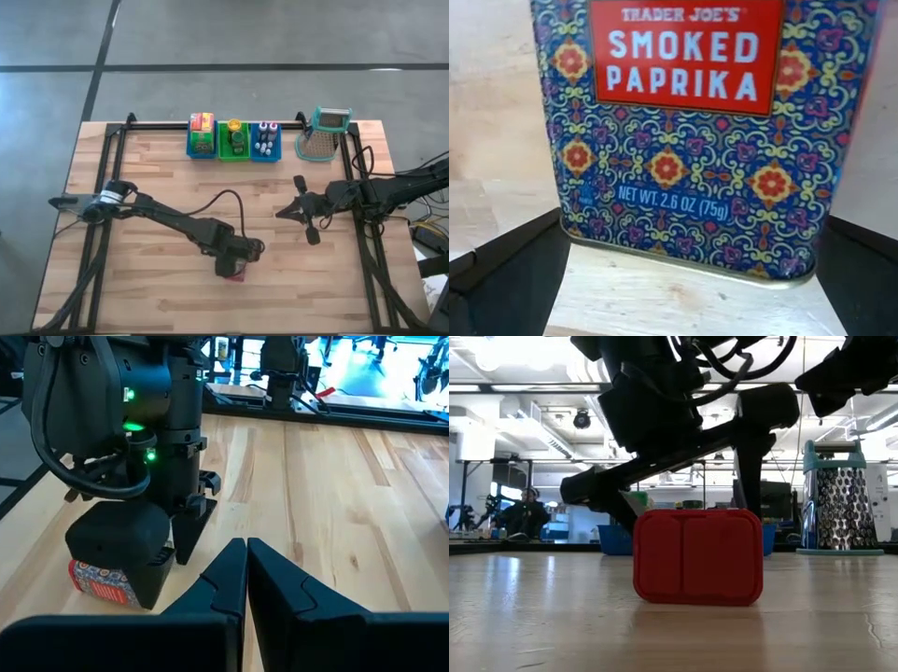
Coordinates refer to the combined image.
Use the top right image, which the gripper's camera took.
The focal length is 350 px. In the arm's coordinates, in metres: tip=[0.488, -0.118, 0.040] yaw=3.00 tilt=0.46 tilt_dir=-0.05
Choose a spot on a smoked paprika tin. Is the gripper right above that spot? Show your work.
Smoked paprika tin: pixel (700, 129)
Going straight down, the gripper lands at: (690, 222)
Gap right in the picture ≈ 0.010 m
Gap up in the picture ≈ 0.039 m
Picture right, in the arm's axes = (cos(yaw), sin(yaw)) = (cos(3.00), sin(3.00)) = (-0.990, 0.141)
Picture up, in the arm's axes = (-sin(yaw), cos(yaw)) = (-0.141, -0.990)
Move = gap right · picture right + gap up · picture up = 0.010 · (-0.990, 0.141) + 0.039 · (-0.141, -0.990) = (-0.015, -0.037) m
New position = tip + move = (0.488, -0.118) + (-0.015, -0.037) = (0.473, -0.155) m
Length of the move = √((-0.015)² + (-0.037)²) = 0.040 m
Lined up (within 0.02 m)? 0.040 ≥ 0.02, so no
